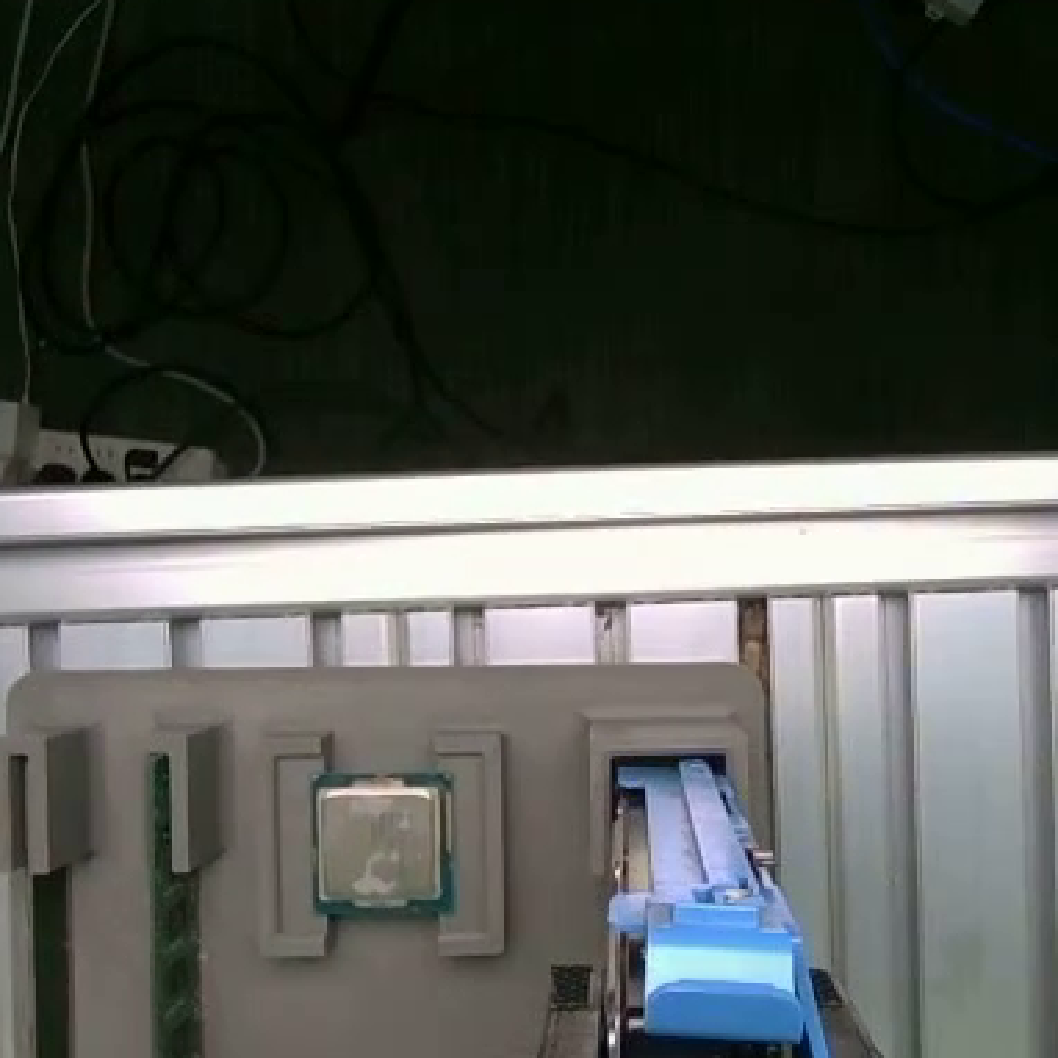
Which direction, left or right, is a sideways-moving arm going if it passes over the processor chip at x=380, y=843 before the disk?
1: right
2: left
1: right
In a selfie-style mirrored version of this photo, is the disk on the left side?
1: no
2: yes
2: yes
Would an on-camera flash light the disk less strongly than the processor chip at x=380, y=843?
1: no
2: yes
1: no
